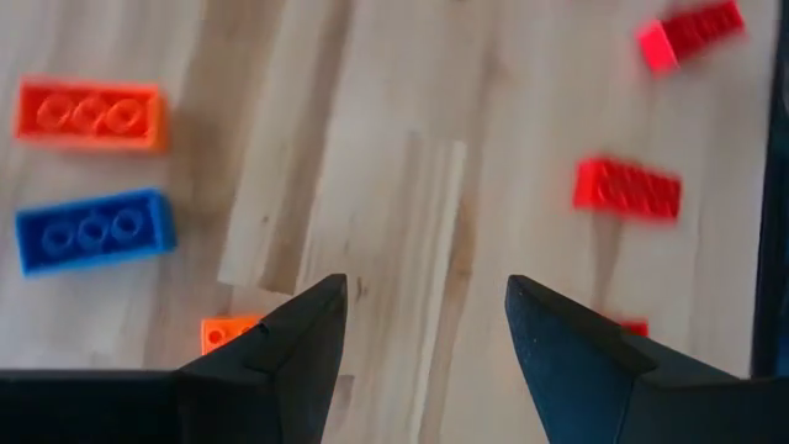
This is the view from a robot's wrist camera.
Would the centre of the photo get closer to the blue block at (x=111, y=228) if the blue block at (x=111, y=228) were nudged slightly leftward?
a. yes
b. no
b. no
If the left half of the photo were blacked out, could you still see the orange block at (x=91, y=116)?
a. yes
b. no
b. no
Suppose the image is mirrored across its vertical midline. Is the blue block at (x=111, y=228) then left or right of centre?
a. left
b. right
b. right
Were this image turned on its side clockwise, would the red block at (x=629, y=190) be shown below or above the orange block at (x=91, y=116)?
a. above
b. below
b. below
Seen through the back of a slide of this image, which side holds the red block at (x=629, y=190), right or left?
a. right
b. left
b. left
